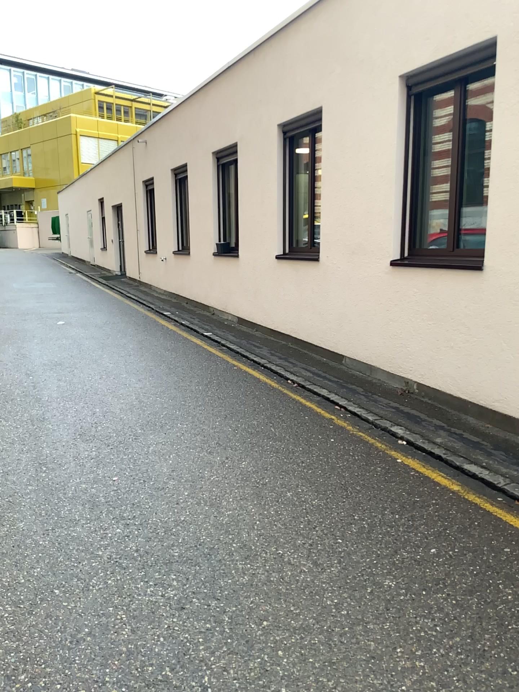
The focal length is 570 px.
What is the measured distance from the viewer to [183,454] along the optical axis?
400cm

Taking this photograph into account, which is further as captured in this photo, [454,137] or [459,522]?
[454,137]

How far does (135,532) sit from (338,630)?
1164mm

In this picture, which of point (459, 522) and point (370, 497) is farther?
point (370, 497)

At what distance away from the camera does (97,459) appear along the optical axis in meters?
3.83

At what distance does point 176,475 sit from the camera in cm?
364

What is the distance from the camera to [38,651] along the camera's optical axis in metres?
2.11

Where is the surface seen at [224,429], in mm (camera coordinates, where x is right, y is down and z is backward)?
(-269, 724, -4547)

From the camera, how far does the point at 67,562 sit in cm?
266

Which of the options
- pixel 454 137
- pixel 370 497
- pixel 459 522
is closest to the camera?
pixel 459 522

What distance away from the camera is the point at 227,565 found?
2682 millimetres

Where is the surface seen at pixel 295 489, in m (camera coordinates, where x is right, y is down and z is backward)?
(0.22, 0.93, -3.53)

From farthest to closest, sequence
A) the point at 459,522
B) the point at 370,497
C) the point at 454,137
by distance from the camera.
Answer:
the point at 454,137
the point at 370,497
the point at 459,522

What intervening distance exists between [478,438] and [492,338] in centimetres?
80

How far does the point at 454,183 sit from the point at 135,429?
3.24 meters

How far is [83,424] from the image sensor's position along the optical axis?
4477 mm

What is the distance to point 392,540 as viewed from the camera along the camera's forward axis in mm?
2957

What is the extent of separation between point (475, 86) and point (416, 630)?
3.98m

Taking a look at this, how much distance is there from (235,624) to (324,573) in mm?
545

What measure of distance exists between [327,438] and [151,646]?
2528mm

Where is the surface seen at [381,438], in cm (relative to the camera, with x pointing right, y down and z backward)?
(96, 78, -448)

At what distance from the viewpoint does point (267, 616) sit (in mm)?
2332
